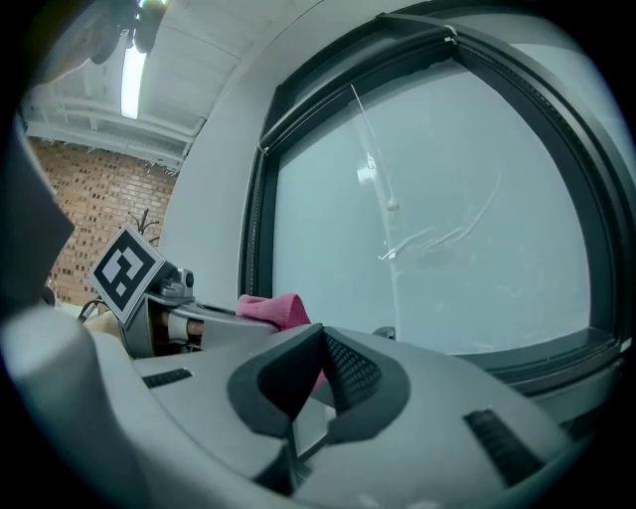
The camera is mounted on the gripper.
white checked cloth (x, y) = can't see any white checked cloth
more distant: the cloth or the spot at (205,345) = the cloth
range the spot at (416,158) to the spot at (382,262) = 0.232 metres
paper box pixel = not found
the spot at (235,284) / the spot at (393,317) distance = 0.485 metres
